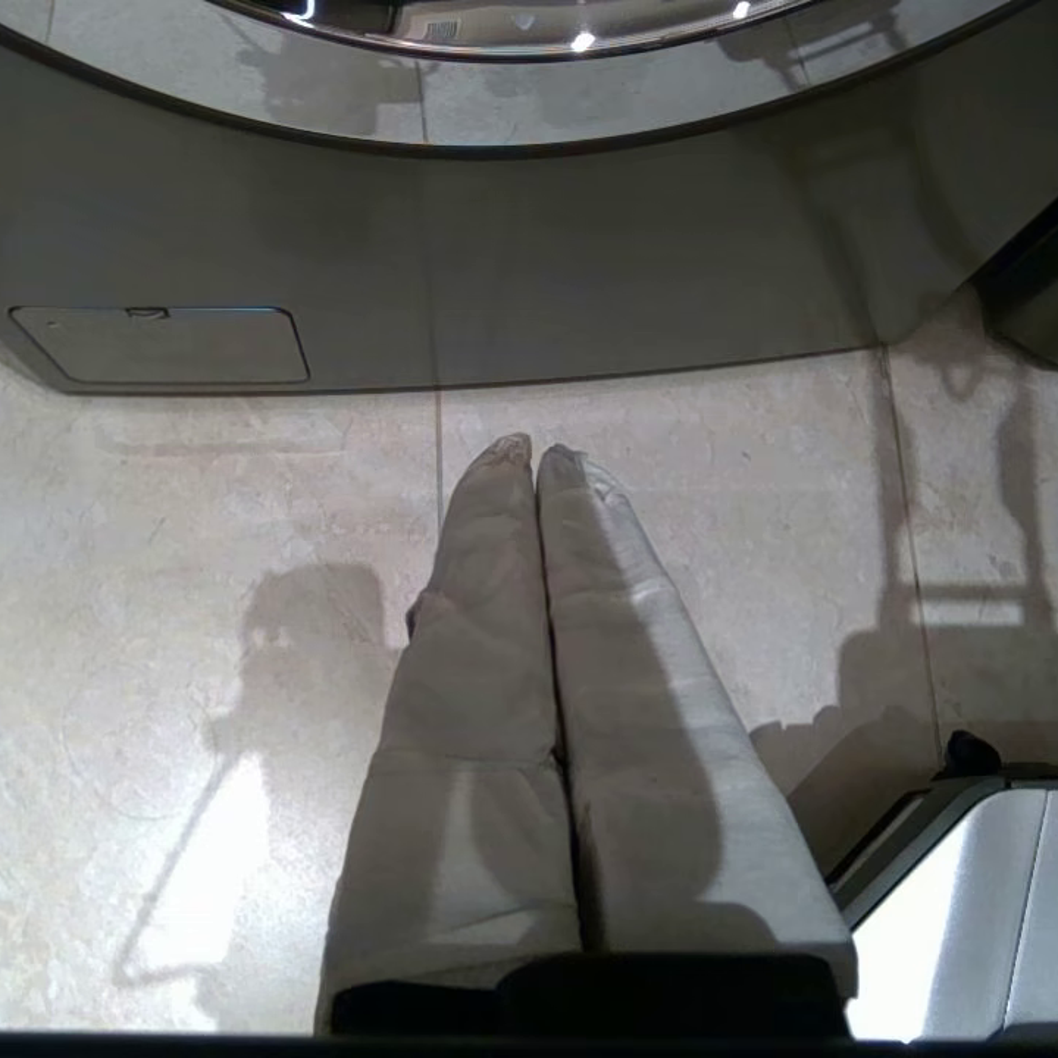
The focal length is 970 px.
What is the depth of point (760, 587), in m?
0.675
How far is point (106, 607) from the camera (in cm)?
66.2
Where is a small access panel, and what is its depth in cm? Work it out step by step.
Position in the image: (160, 346)
Edge pixels: (38, 348), (303, 350)
Size in the image = √((303 − 38)² + (350 − 348)²) = 265 px
Physical size ≈ 16.4 cm
Distance from the camera = focal length × physical size / size in the image = 970 × 16.4 / 265 = 60.0 cm
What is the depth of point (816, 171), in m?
0.458
